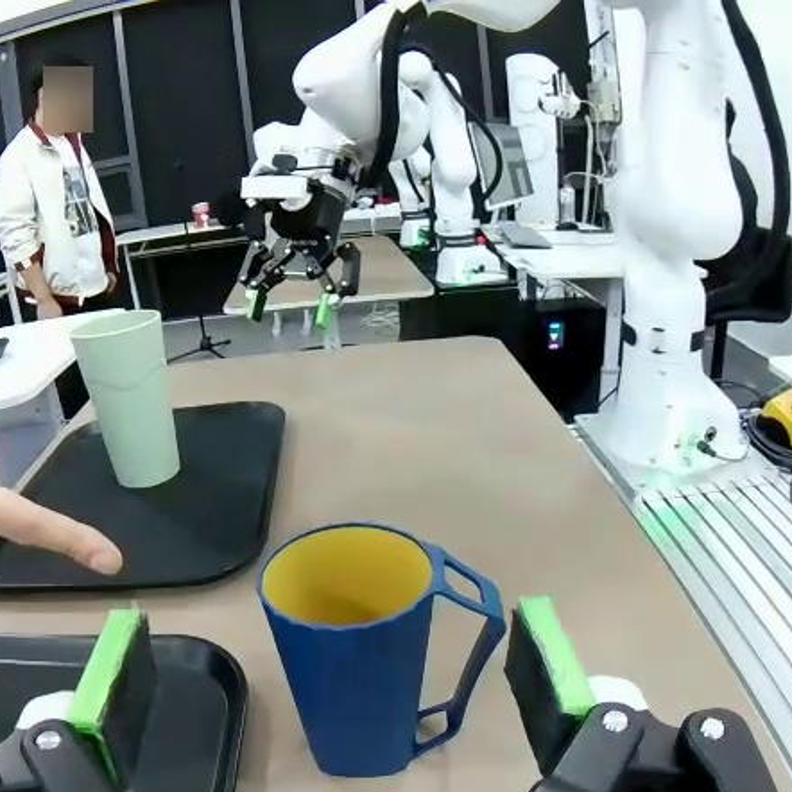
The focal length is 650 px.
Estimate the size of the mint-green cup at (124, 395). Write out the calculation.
Physical size ≈ 16.7 cm
Endpoints: (115, 315), (136, 485)
Apparent size = √((136 − 115)² + (485 − 315)²) = 171 px
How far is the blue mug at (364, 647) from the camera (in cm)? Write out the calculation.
Physical size ≈ 10.0 cm
Endpoints: (285, 674), (500, 603)
Apparent size = √((500 − 285)² + (674 − 603)²) = 226 px
Distance = focal length × physical size / apparent size = 650 × 10.0 / 226 = 28.8 cm
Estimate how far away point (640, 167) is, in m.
0.682
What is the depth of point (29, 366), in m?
1.101
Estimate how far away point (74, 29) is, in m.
3.884
